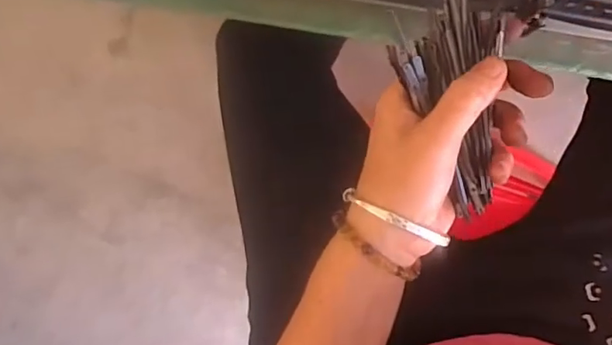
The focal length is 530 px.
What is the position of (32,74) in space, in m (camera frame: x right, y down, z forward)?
(-0.553, -0.201, 1.142)

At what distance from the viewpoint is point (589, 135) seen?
0.475 m

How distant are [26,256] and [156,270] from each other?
231mm

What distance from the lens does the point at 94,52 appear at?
3.536 ft

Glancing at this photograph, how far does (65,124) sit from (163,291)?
1.324 ft

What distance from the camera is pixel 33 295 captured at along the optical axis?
1140 millimetres

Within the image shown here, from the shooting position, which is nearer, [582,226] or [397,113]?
[397,113]

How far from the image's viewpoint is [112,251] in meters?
1.084

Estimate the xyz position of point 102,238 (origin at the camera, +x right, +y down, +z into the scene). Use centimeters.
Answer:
(-39.0, 12.6, 108.1)

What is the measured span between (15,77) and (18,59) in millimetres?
42

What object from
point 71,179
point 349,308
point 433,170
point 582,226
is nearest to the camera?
point 433,170

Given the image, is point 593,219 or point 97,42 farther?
point 97,42

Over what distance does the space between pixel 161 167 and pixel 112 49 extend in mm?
246

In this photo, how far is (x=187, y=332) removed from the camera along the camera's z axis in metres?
1.139

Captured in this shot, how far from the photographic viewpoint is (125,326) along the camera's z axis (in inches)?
43.41

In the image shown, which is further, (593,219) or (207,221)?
(207,221)

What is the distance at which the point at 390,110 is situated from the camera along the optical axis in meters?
0.280

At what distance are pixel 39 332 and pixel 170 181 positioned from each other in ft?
1.388

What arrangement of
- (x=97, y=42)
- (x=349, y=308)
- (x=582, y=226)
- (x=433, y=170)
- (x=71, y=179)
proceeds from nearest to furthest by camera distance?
(x=433, y=170) → (x=349, y=308) → (x=582, y=226) → (x=97, y=42) → (x=71, y=179)

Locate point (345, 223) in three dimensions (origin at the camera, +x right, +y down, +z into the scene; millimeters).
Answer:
(22, 27, 288)

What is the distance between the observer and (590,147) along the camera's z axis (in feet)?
1.520

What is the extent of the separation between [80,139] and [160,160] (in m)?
0.188

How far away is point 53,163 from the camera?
1.180 m
